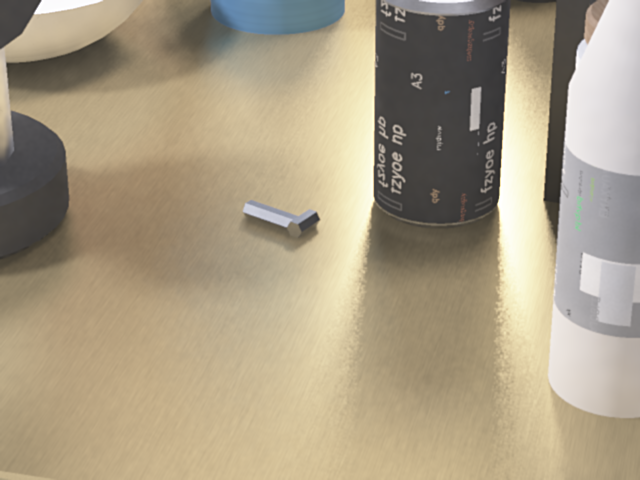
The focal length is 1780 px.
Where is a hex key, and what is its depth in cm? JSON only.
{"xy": [282, 218], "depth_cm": 89.7}
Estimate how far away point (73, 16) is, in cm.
103.6
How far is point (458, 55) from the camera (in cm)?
85.2
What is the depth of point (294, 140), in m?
0.992
